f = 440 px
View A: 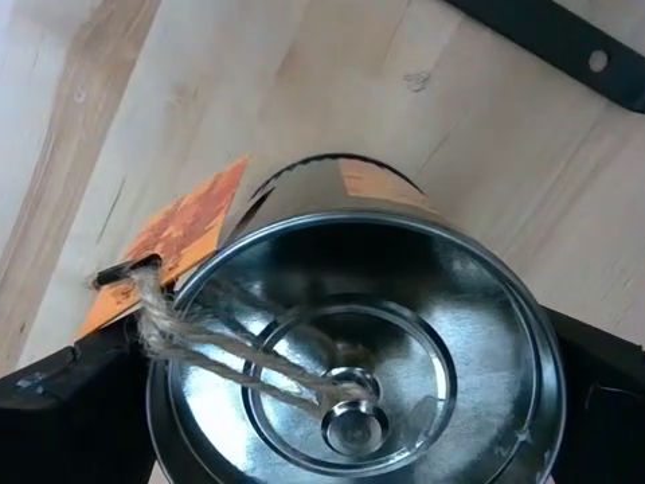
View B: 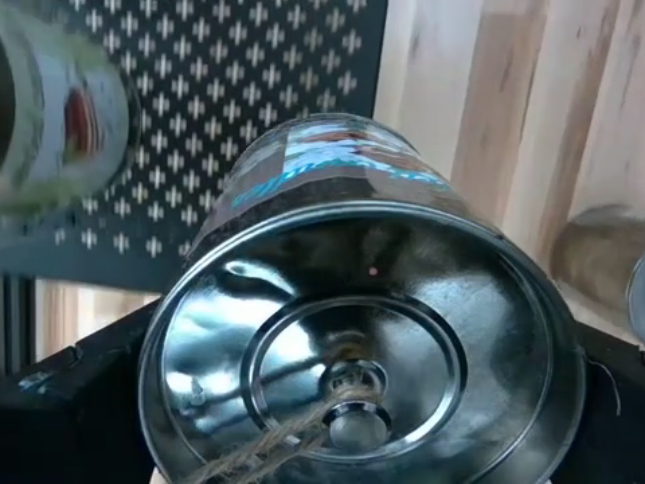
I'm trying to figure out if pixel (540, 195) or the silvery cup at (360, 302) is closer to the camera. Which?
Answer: silvery cup at (360, 302)
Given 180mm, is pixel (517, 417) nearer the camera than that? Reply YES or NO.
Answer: YES
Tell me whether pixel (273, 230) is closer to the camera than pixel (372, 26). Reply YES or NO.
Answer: YES
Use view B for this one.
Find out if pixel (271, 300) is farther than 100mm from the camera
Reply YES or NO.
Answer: NO
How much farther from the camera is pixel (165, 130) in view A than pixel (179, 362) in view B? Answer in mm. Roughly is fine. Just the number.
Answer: 77
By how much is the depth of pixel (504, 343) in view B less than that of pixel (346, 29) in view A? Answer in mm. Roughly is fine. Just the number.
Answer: 64
